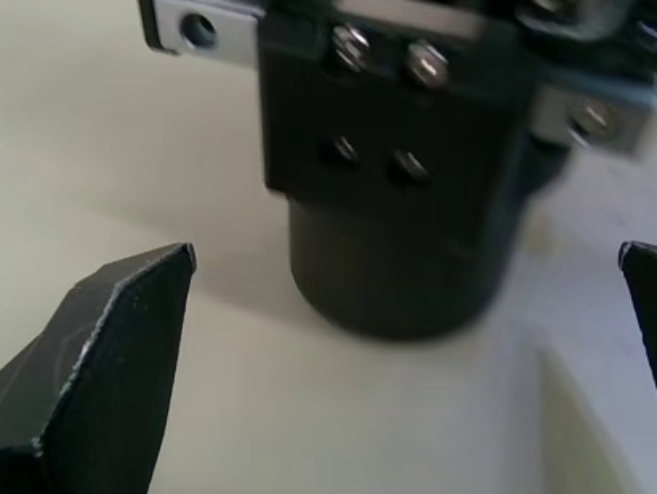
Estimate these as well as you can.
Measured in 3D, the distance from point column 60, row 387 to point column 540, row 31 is 2.8 in.
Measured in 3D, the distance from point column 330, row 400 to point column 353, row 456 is 0.5 in.
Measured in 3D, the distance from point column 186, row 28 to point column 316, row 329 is 2.4 in.
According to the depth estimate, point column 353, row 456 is 4.3 in from the camera.
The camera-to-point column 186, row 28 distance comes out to 3.8 in.
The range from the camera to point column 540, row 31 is 3.2 in.
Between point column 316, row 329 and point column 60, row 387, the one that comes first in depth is point column 60, row 387.
